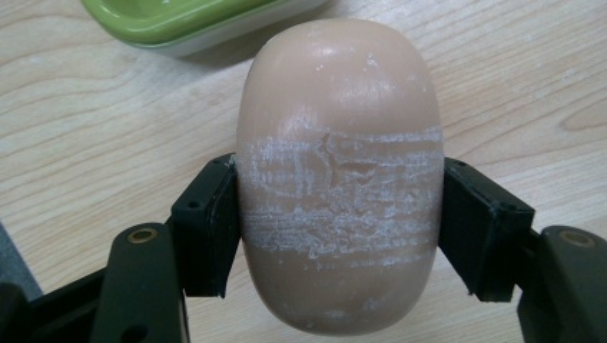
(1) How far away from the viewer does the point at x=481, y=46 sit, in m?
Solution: About 0.129 m
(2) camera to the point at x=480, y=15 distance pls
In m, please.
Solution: About 0.127 m
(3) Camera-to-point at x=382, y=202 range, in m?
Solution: About 0.071 m
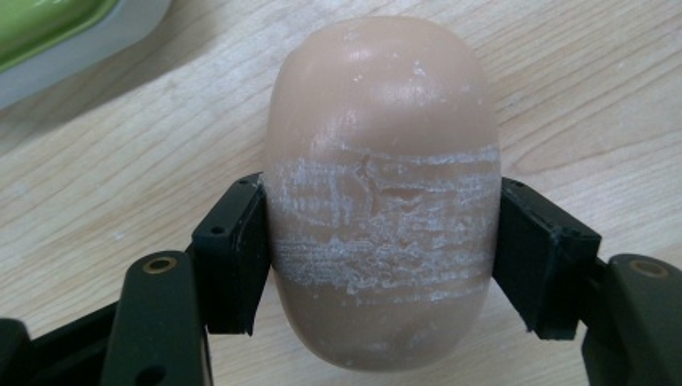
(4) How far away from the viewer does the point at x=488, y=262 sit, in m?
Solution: About 0.078 m
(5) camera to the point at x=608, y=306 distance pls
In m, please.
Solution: About 0.062 m
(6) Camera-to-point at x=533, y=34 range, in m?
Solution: About 0.102 m
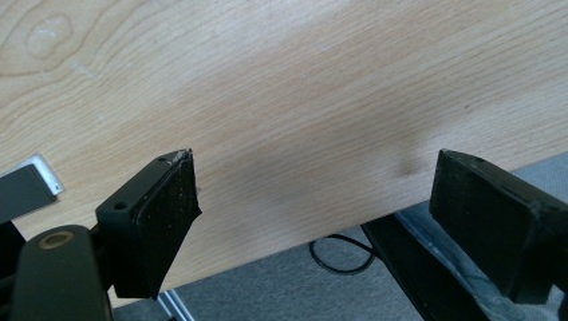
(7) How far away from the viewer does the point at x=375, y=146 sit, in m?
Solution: About 0.113 m
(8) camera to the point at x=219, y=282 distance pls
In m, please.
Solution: About 1.045 m
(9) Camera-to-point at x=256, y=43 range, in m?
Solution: About 0.107 m
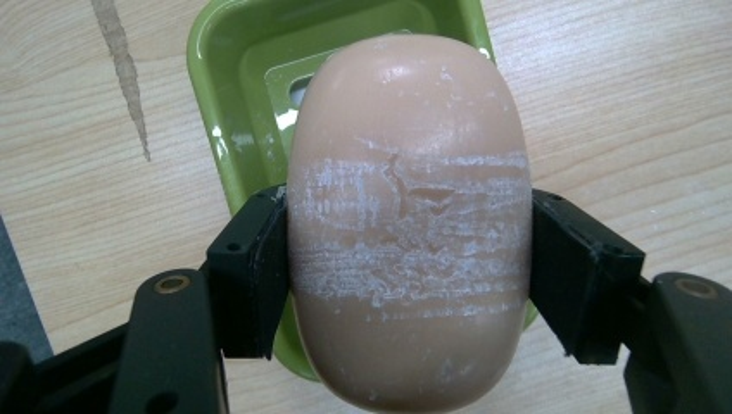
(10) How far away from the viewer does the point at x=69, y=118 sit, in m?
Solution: About 0.159 m
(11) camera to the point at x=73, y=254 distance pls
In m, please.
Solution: About 0.162 m
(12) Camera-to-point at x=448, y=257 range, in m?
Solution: About 0.073 m
